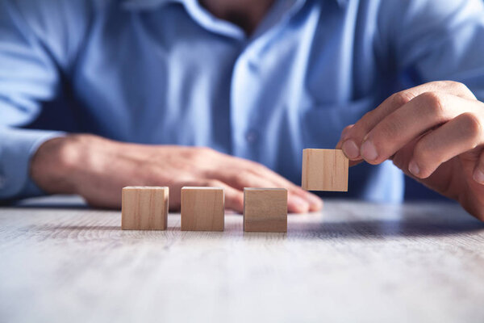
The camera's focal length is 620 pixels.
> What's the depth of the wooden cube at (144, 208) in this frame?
The camera is 34.9cm from the wooden cube at (144, 208).
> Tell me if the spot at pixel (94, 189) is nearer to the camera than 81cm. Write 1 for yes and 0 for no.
1
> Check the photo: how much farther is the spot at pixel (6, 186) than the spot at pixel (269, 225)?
Looks like 10.6cm.
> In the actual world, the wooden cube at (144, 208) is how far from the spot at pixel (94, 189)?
Approximately 8.8cm.
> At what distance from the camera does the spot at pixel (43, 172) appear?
Looks like 44.8cm.
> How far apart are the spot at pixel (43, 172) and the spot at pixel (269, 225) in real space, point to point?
My estimate is 18.9cm.
